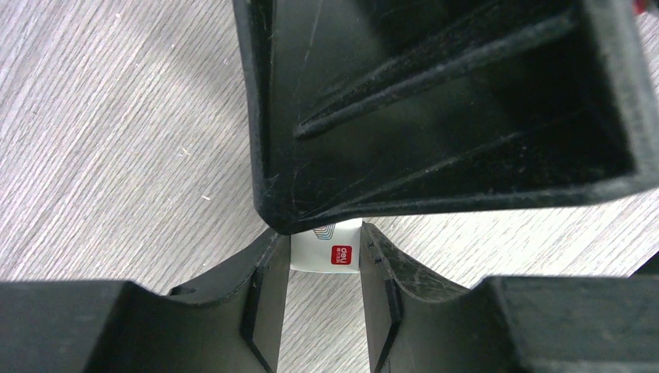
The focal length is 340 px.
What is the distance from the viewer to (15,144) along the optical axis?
15.3 cm

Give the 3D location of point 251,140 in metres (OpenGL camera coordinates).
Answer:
(-0.017, 0.010, -0.073)

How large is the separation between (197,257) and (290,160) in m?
0.110

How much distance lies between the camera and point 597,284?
34 mm

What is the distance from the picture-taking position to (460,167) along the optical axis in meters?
0.059

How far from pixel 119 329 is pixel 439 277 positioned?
0.071m

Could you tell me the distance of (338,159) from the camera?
0.228ft

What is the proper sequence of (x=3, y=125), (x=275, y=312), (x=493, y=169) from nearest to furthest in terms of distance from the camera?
(x=493, y=169) < (x=275, y=312) < (x=3, y=125)

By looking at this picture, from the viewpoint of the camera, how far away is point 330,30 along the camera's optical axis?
5.4 cm

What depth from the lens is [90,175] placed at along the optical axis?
15.5 cm

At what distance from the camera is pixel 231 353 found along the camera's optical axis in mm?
62

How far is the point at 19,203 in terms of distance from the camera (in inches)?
6.22

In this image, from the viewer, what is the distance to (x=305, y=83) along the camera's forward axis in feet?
0.202

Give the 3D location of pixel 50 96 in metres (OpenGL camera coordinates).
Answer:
(-0.125, 0.040, -0.148)

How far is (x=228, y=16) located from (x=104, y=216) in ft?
0.356

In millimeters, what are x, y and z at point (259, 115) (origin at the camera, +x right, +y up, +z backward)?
(-14, 14, -67)

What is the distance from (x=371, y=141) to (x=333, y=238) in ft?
0.268

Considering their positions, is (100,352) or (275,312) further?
(275,312)

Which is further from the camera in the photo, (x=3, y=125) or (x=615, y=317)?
(x=3, y=125)

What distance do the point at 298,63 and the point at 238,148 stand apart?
0.320ft

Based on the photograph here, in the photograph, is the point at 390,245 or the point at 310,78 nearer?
the point at 310,78

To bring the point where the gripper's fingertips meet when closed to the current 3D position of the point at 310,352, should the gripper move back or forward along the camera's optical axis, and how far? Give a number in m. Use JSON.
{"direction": "forward", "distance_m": 0.019}

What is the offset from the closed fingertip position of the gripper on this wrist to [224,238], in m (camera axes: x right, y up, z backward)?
(-0.047, -0.006, -0.009)

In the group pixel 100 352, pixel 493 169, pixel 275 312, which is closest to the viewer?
pixel 100 352

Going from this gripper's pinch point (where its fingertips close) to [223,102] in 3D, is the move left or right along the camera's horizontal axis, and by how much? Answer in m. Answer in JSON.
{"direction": "left", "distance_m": 0.043}

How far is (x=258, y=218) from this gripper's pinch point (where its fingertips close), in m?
0.031

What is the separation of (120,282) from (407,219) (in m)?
0.133
